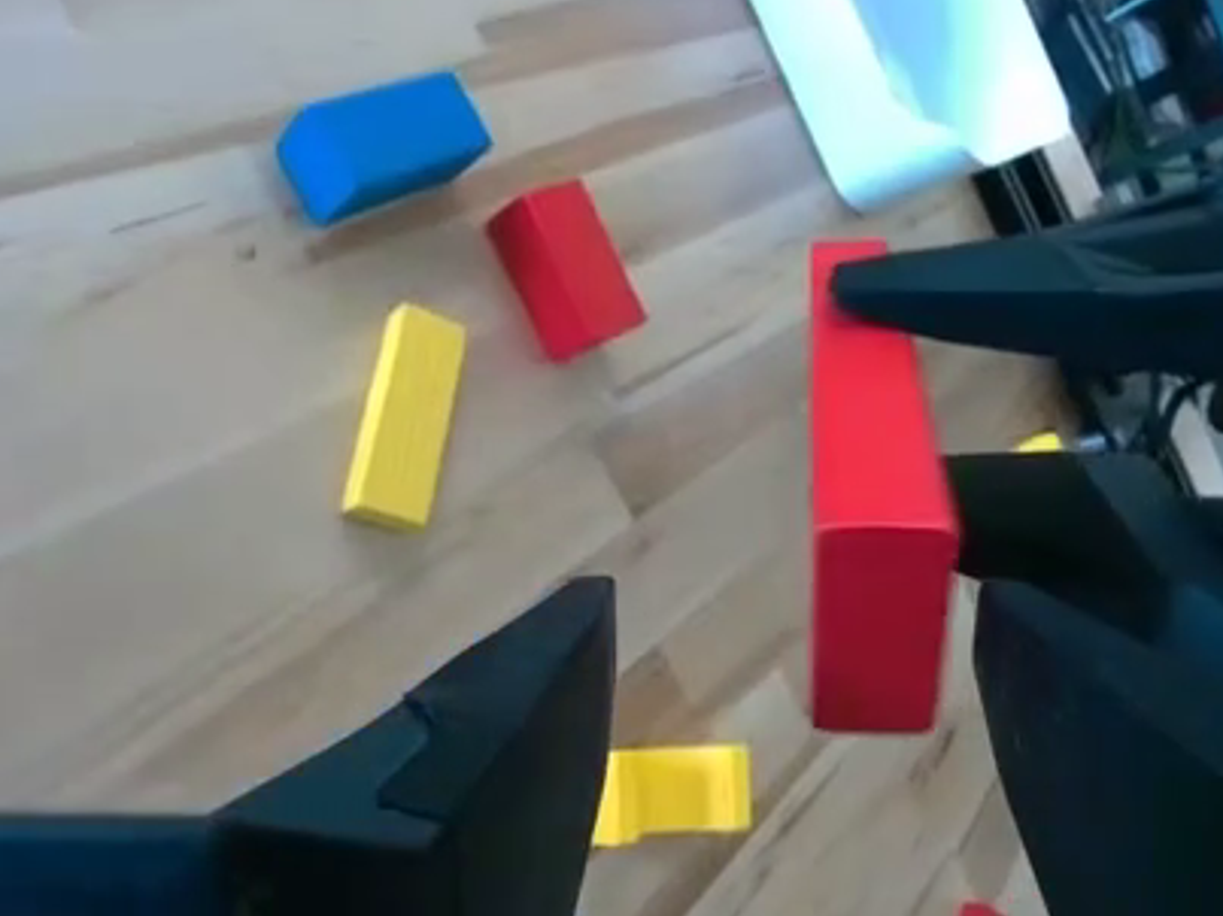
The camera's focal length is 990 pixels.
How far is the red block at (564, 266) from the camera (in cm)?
35.8
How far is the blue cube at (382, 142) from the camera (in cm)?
33.7
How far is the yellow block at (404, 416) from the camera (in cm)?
31.8
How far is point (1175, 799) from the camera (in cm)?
7.0
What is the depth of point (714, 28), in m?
0.499
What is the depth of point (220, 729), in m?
0.277
